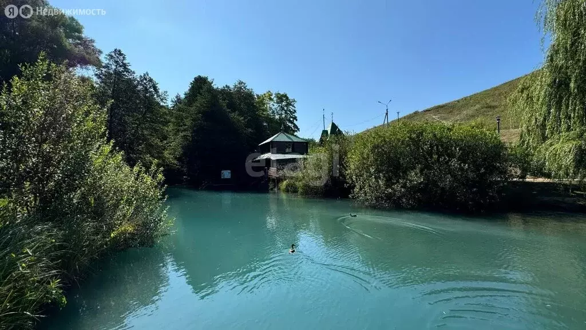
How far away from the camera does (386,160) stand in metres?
18.5

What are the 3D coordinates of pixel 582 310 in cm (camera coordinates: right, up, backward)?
(584, -294, -576)

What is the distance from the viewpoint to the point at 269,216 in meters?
17.3

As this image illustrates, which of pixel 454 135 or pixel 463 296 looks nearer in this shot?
pixel 463 296

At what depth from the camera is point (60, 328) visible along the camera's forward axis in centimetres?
541

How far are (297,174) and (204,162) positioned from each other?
1510cm

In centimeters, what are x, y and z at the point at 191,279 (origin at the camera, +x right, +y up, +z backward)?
(-288, -324, -809)

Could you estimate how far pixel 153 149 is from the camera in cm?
3309

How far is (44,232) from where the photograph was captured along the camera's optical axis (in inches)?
224

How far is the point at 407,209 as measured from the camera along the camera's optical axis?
1711cm

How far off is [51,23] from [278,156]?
22.3 meters

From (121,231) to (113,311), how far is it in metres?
3.14

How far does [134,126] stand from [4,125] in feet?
90.6

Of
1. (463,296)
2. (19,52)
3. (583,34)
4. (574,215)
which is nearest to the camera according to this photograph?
(463,296)

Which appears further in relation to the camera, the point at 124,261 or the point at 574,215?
the point at 574,215

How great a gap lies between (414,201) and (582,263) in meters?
8.95

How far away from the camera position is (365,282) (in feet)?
24.7

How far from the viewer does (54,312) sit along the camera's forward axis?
5.85 meters

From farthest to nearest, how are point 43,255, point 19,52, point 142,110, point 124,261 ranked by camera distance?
point 142,110
point 19,52
point 124,261
point 43,255

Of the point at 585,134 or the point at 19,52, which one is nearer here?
the point at 585,134

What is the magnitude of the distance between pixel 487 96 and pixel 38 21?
5633 centimetres

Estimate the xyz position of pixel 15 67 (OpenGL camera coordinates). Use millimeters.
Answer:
(-18990, 6669, -19516)

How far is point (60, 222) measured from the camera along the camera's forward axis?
21.6 ft
